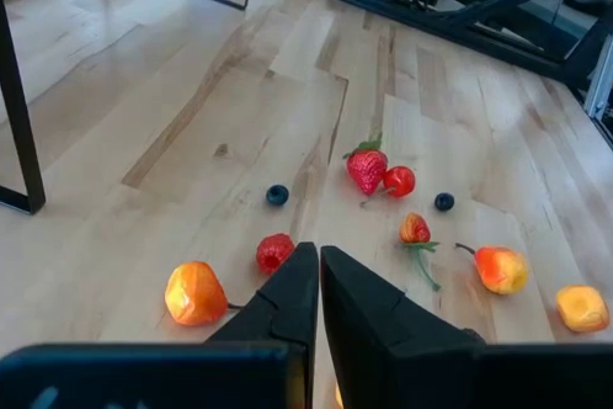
Of the orange-yellow fruit seen at (581,304) or the red strawberry seen at (368,161), which one would someone be wrong to call the one on the right in this photo?
a. the orange-yellow fruit
b. the red strawberry
Answer: b
If the two objects switched spots, which would shift left in the camera's view, the red strawberry seen at (368,161) or the orange-yellow fruit seen at (581,304)?
a. the orange-yellow fruit
b. the red strawberry
Answer: a
